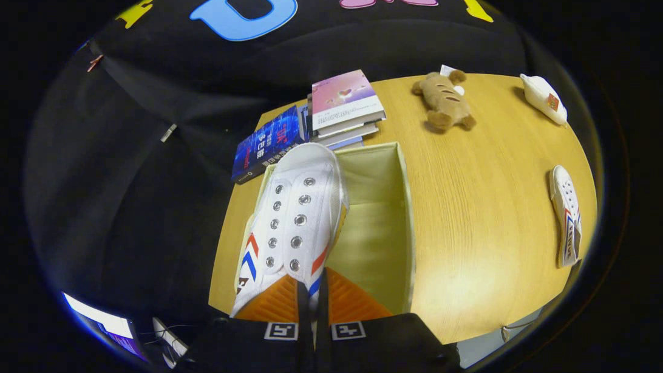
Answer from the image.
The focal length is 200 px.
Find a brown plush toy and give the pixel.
x=444, y=102
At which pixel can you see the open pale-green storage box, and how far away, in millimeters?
x=388, y=231, 333 mm
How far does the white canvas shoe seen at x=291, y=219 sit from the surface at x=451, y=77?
around 578 mm
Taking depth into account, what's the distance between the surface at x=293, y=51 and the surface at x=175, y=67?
around 489 mm
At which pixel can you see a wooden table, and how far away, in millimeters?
x=479, y=206, 288 mm
